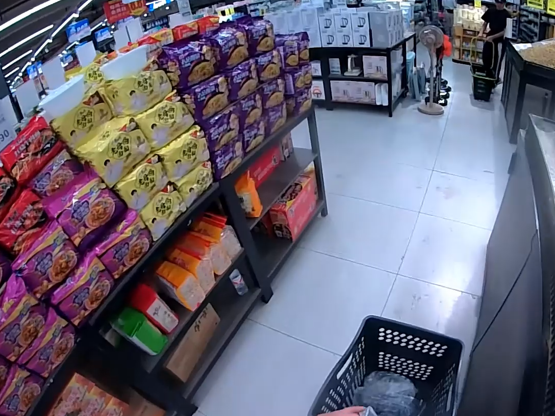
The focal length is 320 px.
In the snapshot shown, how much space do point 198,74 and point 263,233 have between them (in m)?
1.151

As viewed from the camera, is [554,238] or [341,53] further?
[341,53]

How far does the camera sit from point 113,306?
928 mm

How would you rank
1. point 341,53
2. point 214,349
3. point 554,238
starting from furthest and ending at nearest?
point 341,53, point 214,349, point 554,238

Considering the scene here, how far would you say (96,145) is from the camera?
0.825 m

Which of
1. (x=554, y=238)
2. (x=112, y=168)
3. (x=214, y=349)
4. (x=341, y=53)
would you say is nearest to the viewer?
(x=554, y=238)

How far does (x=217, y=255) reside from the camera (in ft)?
4.292

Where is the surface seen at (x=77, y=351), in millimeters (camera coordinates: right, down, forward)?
(-676, 434, 796)

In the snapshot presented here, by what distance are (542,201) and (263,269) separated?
141.3 cm

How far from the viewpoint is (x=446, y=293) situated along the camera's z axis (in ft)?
5.117

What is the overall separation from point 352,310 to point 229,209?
0.824 meters

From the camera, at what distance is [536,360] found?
48.1cm

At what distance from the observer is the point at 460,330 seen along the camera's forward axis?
133.0 centimetres

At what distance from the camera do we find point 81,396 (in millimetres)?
860

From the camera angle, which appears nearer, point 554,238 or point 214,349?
point 554,238

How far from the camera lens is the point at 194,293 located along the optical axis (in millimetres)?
1217

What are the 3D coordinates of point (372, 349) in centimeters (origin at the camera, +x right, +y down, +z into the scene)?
(37.8, 56.5, 112.8)

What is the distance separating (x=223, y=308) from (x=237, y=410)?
1.797ft

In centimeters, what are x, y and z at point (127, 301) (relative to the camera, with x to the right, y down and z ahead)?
(-55.6, 32.0, 101.4)

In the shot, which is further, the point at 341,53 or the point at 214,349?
the point at 341,53

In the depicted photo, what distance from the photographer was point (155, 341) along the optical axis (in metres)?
1.089

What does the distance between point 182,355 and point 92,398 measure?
1.548 ft

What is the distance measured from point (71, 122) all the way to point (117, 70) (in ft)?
0.755
